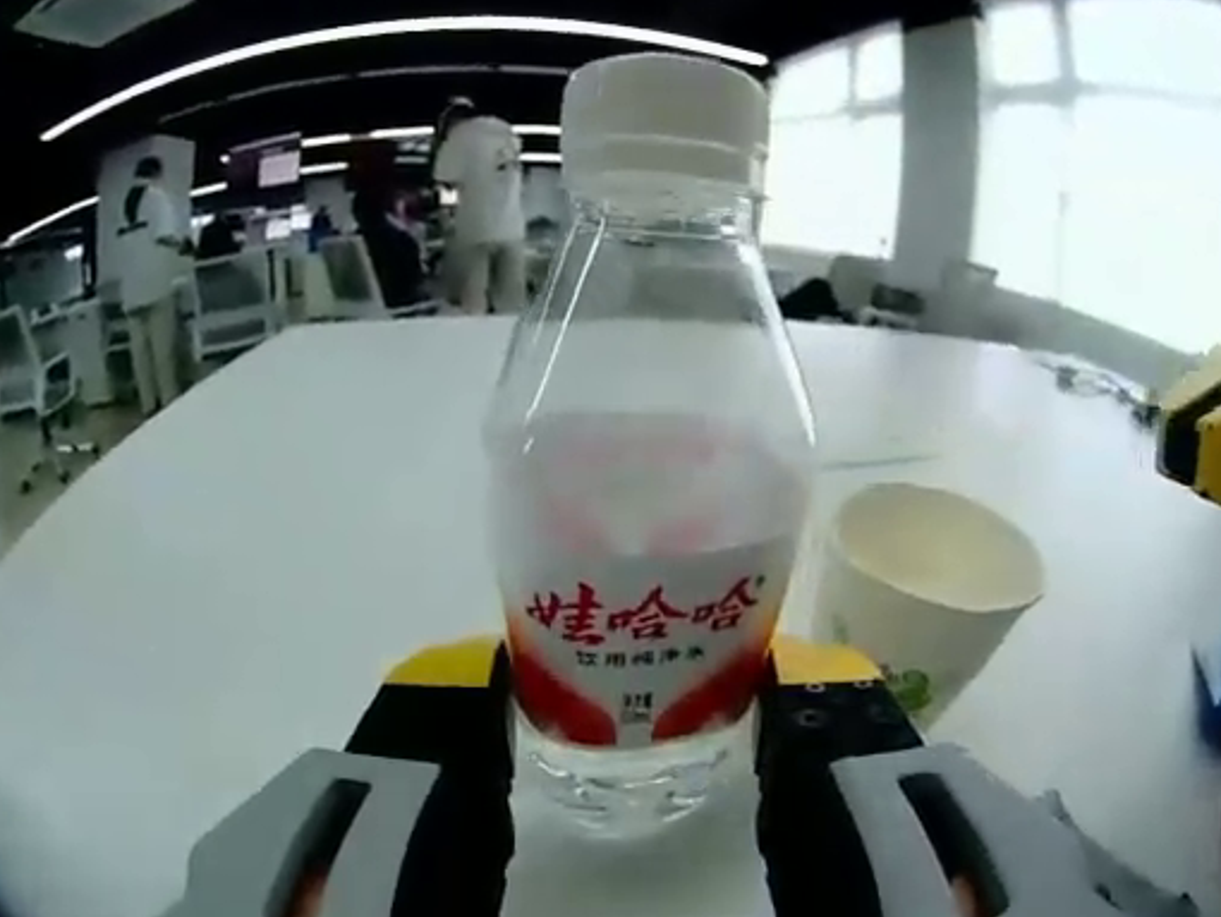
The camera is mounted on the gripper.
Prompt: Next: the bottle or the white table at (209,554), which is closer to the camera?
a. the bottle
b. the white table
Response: a

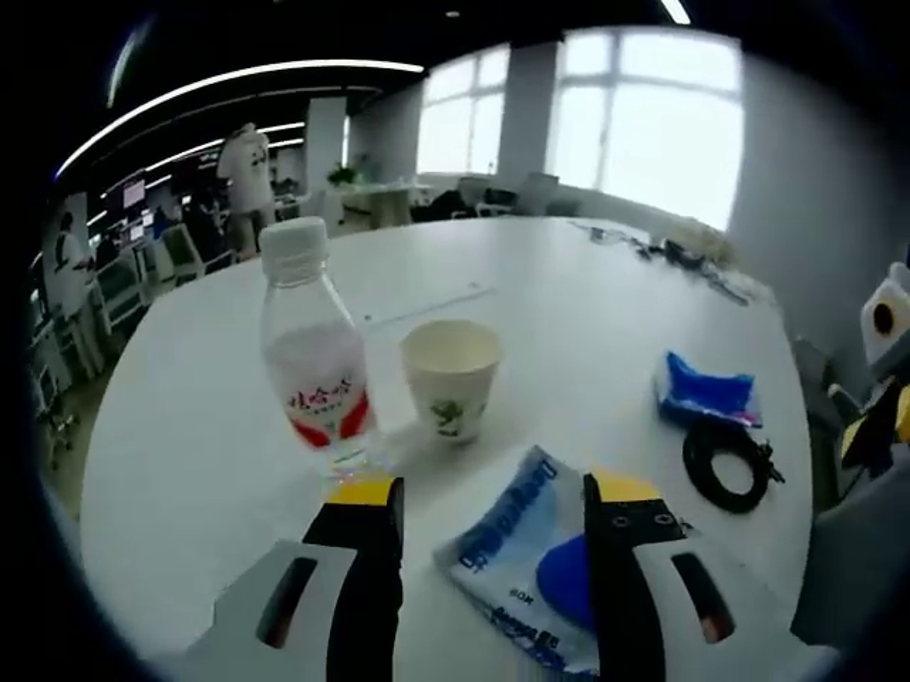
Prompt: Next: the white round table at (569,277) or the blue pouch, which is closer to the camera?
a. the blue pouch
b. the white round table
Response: a

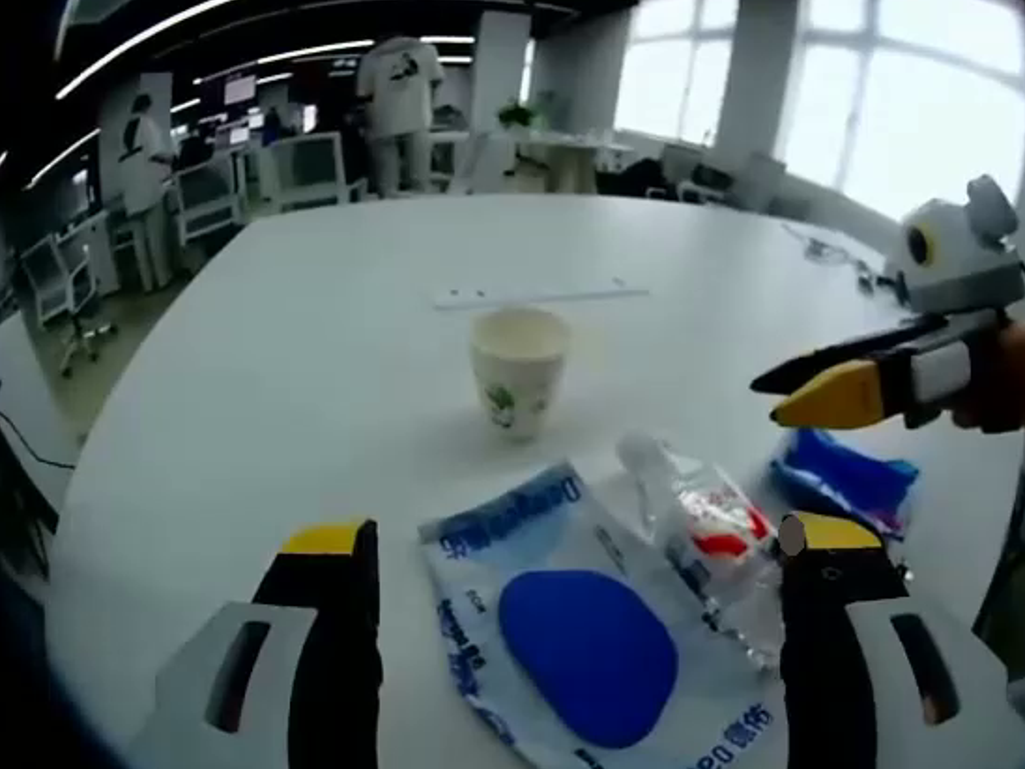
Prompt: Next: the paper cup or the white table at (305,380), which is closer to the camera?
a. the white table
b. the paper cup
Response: b

